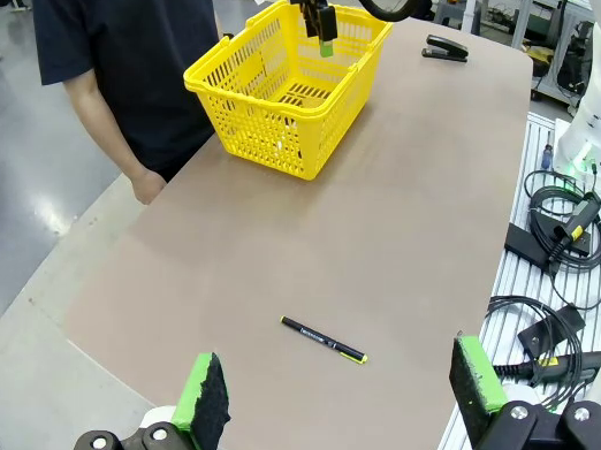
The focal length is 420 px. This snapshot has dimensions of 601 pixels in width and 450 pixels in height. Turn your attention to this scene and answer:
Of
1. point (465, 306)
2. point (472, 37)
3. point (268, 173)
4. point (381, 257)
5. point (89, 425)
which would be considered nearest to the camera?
point (465, 306)

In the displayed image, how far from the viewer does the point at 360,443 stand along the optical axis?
1.576ft

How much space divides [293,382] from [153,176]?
1.922ft

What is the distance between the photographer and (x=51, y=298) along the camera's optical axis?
1.61m

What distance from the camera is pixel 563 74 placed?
83.99 inches

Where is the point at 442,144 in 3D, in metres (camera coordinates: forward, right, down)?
(0.788, 0.283, -0.161)

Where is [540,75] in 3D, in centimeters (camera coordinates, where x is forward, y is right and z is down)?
(228.5, 156.2, -98.1)

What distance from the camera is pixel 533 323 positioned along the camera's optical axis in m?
0.70

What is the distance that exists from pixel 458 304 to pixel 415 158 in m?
0.30

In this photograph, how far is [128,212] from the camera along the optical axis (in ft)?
6.15

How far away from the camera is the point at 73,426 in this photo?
1.27 m

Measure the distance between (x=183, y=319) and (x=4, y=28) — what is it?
5283 millimetres

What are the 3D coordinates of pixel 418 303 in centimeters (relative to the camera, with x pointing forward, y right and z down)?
(59.3, 17.4, 11.6)

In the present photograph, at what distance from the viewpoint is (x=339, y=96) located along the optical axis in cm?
60.2

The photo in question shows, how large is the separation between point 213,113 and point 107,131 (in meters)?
0.28

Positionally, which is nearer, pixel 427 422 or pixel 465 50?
pixel 427 422

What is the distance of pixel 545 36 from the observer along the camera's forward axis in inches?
95.34

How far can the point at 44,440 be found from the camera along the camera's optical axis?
1234 millimetres

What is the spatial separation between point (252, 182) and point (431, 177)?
0.33 meters

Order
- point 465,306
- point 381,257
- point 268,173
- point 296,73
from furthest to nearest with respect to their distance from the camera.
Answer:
point 296,73 > point 268,173 > point 381,257 > point 465,306

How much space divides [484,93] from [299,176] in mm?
514

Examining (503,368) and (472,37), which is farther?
(472,37)

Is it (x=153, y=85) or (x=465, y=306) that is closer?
(x=465, y=306)
